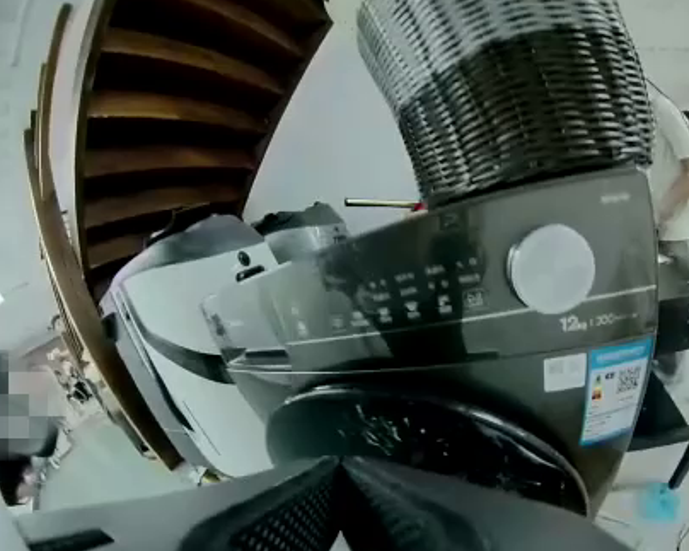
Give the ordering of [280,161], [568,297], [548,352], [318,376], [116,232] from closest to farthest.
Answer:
[568,297], [548,352], [318,376], [116,232], [280,161]

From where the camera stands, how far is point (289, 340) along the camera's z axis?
0.305m

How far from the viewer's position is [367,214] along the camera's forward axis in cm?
161.5

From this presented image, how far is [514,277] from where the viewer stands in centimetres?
17.0

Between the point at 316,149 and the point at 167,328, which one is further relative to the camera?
the point at 316,149

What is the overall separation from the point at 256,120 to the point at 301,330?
6.009 feet

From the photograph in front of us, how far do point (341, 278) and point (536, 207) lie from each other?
175 millimetres

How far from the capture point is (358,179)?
1588 mm

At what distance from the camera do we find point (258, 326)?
33.0 cm

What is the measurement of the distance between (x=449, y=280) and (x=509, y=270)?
0.157 feet

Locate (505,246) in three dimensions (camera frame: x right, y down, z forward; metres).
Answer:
(0.122, -0.026, 0.180)

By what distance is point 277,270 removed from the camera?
0.287 meters

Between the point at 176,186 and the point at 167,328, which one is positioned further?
the point at 176,186

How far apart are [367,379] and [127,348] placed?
97.6 cm

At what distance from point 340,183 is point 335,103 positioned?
51.6cm

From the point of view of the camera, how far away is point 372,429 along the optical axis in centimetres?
23.2

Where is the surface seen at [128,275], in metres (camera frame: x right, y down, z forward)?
(-0.654, -0.026, 0.658)

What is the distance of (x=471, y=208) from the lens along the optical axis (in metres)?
0.187

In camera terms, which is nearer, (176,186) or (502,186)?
(502,186)

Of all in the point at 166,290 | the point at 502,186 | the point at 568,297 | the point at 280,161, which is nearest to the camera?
the point at 568,297

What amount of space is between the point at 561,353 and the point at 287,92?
2006 mm

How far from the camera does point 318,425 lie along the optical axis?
0.268m

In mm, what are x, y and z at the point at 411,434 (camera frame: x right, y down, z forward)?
(66, 150, 212)
